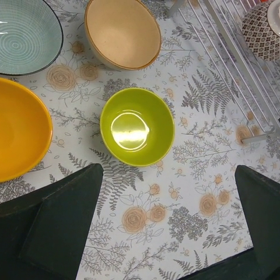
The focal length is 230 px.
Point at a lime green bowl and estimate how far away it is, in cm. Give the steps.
Position in the image: (137, 125)
Edge pixels: (136, 88), (136, 165)
Span in pixels = 165 - 88 = 77 px
Physical span ~ 11.1 cm
Distance from the camera = focal length * physical span / span in pixels = 230 * 11.1 / 77 = 33.2 cm
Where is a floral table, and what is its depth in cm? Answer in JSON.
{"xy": [192, 222], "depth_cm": 40.8}
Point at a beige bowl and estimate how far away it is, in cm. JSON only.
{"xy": [121, 32], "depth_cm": 36.6}
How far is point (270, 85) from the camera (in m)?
0.560
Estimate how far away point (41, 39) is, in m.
0.299
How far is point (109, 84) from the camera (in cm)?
36.2
